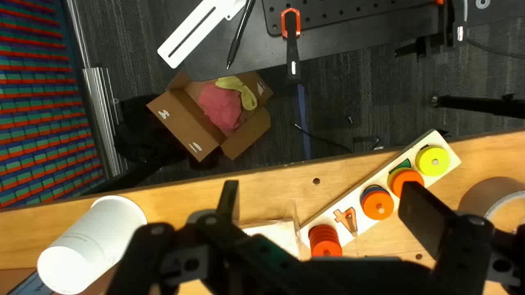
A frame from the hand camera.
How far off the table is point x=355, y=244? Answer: 0.0 cm
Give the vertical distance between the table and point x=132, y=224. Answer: 2.8 cm
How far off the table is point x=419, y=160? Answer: 2.2 cm
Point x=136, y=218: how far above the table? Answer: 1.7 cm
